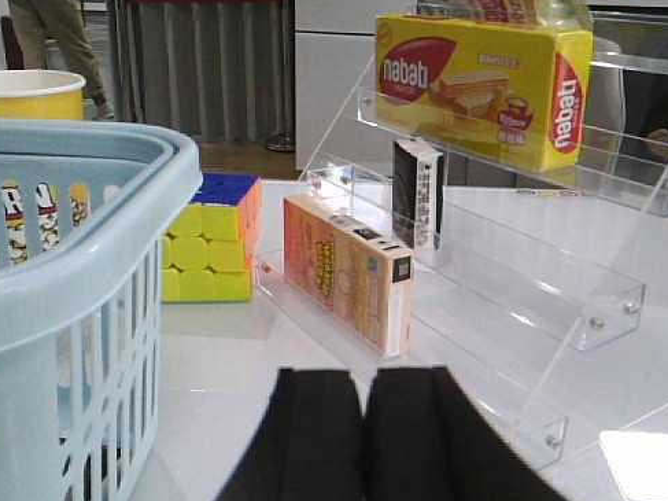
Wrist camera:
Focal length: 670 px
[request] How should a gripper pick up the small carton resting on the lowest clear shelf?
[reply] Grip it gently across its narrow sides so the thin cardboard isn't crushed.
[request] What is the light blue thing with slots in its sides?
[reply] It is a plastic basket.
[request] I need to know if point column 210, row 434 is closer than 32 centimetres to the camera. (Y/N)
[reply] N
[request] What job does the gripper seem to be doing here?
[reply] Possibly picking or stocking shelf items
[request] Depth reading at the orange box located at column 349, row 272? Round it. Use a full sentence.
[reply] The orange box located at column 349, row 272 is at a depth of 51 centimetres.
